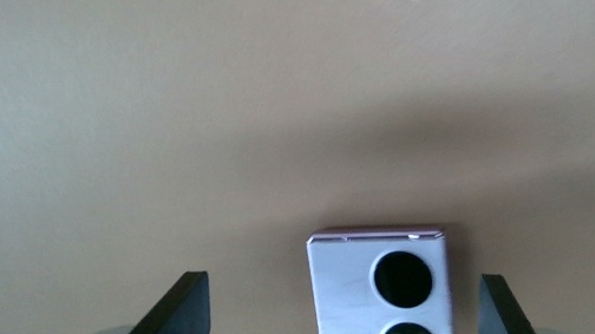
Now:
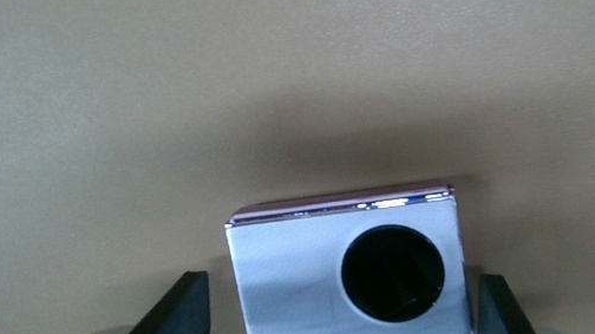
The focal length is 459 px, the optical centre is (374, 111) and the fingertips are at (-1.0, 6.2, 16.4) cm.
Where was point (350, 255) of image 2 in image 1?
[379, 266]
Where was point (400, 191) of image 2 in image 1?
[410, 230]
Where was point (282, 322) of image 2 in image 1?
[336, 301]
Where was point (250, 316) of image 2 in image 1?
[318, 295]
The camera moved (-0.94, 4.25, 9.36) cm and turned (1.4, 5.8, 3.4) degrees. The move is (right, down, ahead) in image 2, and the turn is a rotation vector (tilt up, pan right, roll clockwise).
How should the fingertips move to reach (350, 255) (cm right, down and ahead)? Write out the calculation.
In image 1: (379, 266)
Lens distortion: small
Without the rotation = (379, 266) rotated by (-1.4, -5.8, -3.4) degrees = (342, 280)
Shift in y = 280 - 255 = 25 px
Pixels from centre = 280 - 111 = 169 px
Depth = (focal length · move down - pixels from centre · move ahead) / shift = (459 · 4.25 - 169 · 9.36) / 25 = (1950.75 - 1581.84) / 25 = 368.91 / 25 = 14.8 cm
Right of the camera = (x - centre x) · depth / focal length = (350 - 374) · 14.8 / 459 = -0.8 cm
Down from the camera = (y - centre y) · depth / focal length = (255 - 111) · 14.8 / 459 = 4.6 cm
From the fingertips = (right, down, depth) - fingertips = (-0.8, 4.6, 14.8) - (-1.0, 6.2, 16.4) = (0.2, -1.6, -1.6) cm
Would closing now pinch that exact spot? maybe
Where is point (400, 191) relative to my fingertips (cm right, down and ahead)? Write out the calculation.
In image 1: (410, 230)
Lens distortion: small
Without the rotation = (410, 230) rotated by (-1.4, -5.8, -3.4) degrees = (371, 241)
Shift in y = 241 - 191 = 50 px
Pixels from centre = 241 - 111 = 130 px
Depth = (focal length · move down - pixels from centre · move ahead) / shift = (459 · 4.25 - 130 · 9.36) / 50 = (1950.75 - 1216.8) / 50 = 733.95 / 50 = 14.7 cm
Right of the camera = (x - centre x) · depth / focal length = (400 - 374) · 14.7 / 459 = 0.8 cm
Down from the camera = (y - centre y) · depth / focal length = (191 - 111) · 14.7 / 459 = 2.6 cm
From the fingertips = (right, down, depth) - fingertips = (0.8, 2.6, 14.7) - (-1.0, 6.2, 16.4) = (1.8, -3.6, -1.7) cm
Would closing now pinch that exact spot? no
